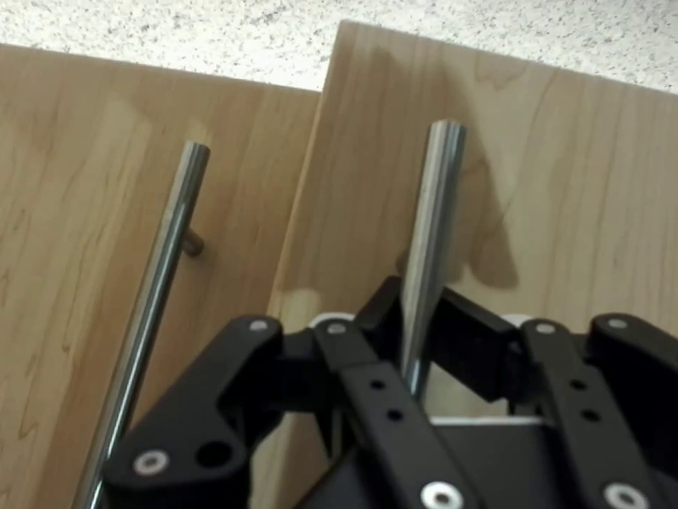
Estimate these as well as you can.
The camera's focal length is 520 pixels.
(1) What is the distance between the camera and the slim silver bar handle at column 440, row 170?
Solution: 15.0 centimetres
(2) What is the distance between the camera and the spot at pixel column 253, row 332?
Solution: 11.9 centimetres
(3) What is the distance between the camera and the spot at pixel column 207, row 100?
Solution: 25.7 centimetres
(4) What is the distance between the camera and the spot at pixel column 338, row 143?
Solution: 19.4 centimetres
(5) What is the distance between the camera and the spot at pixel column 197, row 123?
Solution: 25.4 centimetres
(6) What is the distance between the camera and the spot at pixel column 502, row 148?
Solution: 20.1 centimetres
